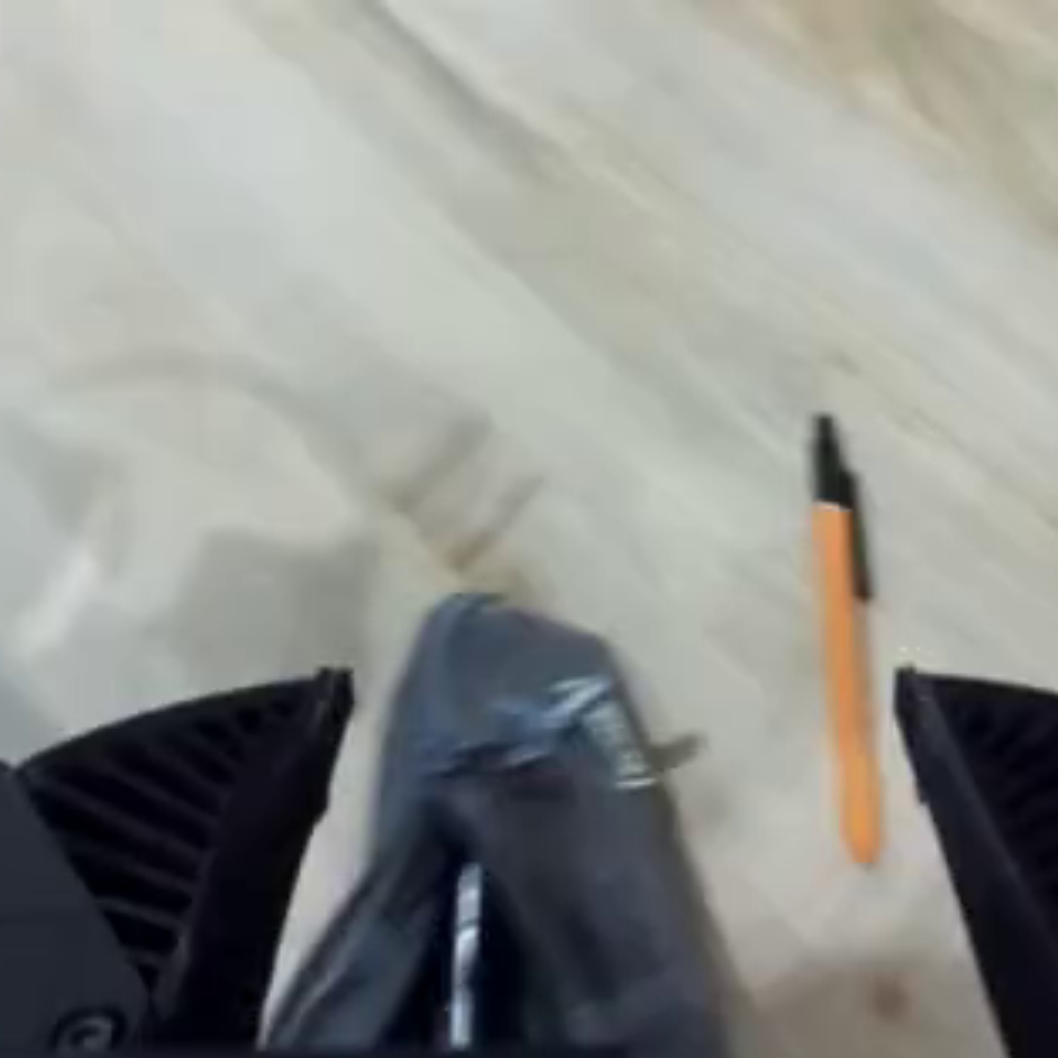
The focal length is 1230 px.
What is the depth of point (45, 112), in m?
0.519
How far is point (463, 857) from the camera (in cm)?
31.5
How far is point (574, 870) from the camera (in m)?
0.320
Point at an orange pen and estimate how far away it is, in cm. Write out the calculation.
Position in the image: (847, 675)
Edges: (828, 415), (867, 864)
Size in pixels = sqrt((867 - 828)^2 + (864 - 415)^2) = 451 px
True size: about 14.8 cm
Distance = focal length * true size / size in pixels = 1230 * 14.8 / 451 = 40.4 cm
